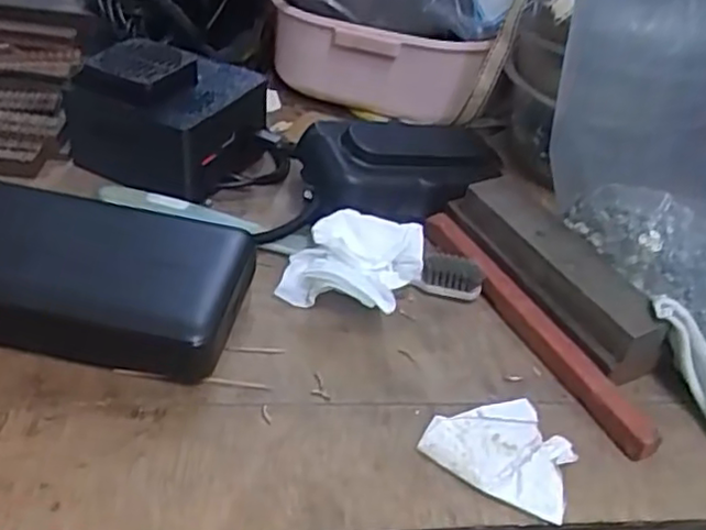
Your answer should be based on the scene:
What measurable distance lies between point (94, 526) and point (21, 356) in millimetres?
80

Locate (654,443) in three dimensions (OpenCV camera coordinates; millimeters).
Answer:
(111, 66, 270)

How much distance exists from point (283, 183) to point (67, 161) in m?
0.11

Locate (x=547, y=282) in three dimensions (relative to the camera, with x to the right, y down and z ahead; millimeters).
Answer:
(84, 7, 318)

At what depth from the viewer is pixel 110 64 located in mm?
345

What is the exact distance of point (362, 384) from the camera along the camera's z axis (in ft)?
0.94

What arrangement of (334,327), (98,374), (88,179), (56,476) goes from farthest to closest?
1. (88,179)
2. (334,327)
3. (98,374)
4. (56,476)

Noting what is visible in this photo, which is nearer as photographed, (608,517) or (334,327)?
(608,517)

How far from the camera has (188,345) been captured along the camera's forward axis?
0.868ft

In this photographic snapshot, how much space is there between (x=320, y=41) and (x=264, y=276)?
0.531 feet

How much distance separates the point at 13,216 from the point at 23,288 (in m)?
0.05

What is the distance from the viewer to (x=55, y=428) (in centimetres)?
25.9

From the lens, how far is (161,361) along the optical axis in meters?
0.27

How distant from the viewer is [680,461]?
27.5 cm

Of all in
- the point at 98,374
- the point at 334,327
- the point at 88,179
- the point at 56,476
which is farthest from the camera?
the point at 88,179

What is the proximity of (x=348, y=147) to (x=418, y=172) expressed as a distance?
3.6 cm

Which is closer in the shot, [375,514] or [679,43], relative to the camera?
[375,514]

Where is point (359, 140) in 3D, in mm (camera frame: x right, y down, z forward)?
(3, -58, 340)

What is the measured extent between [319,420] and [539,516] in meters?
0.09

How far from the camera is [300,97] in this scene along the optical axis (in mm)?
456

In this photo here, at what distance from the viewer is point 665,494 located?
0.866ft

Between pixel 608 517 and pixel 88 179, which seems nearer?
pixel 608 517

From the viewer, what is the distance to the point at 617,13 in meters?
0.30
